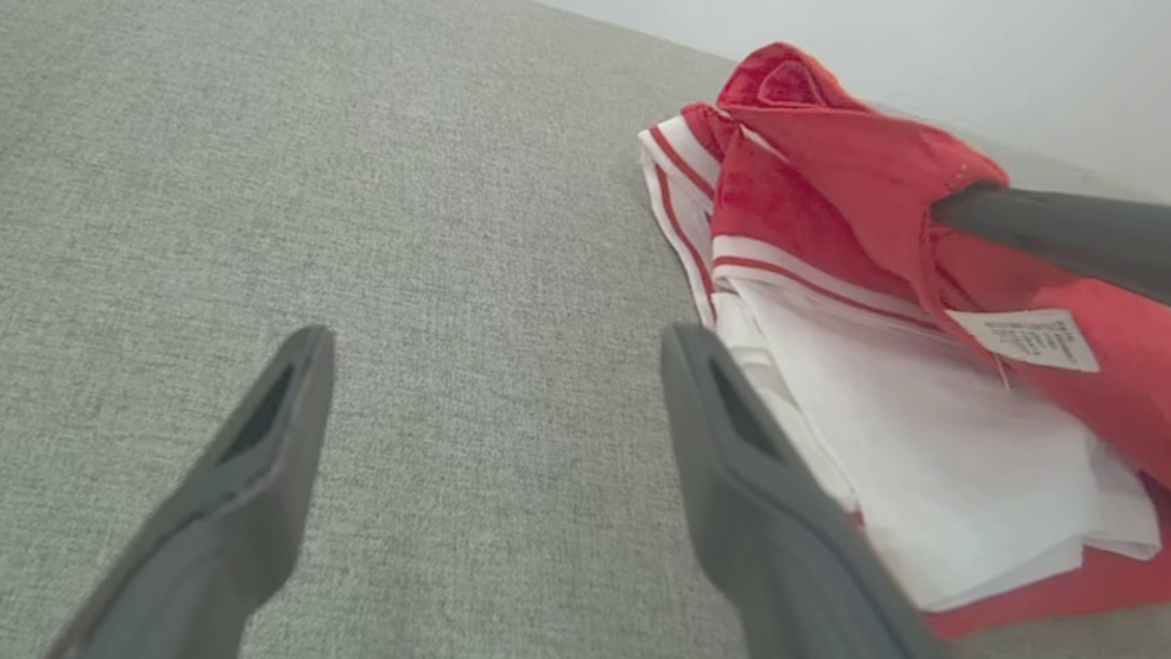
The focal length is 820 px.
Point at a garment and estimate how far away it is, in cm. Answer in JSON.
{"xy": [1007, 465], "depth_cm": 23.2}
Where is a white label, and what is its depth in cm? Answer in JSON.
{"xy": [1038, 338], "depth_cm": 22.0}
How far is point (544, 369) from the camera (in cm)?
23.9
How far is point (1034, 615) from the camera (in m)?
0.237
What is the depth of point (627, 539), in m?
0.213
